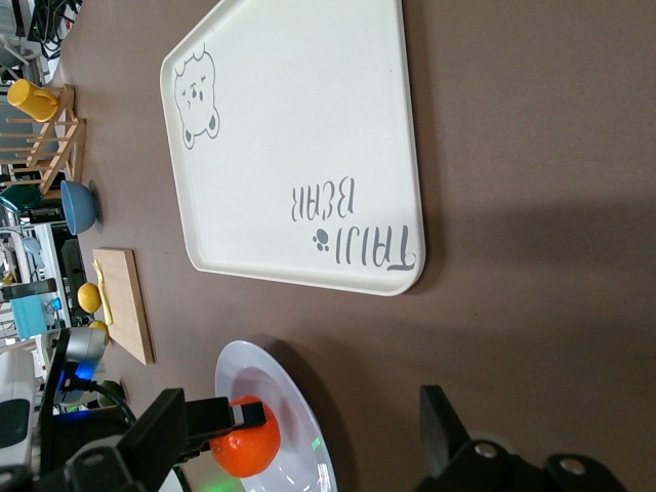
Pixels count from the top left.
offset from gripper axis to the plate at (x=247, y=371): 7.8 cm left, 10.7 cm down
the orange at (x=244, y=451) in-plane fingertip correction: 7.1 cm left, 16.2 cm down
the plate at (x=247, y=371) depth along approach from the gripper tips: 26.0 cm
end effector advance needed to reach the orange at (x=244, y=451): 20.1 cm
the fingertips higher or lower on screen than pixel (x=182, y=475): higher
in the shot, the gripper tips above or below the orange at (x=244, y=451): above
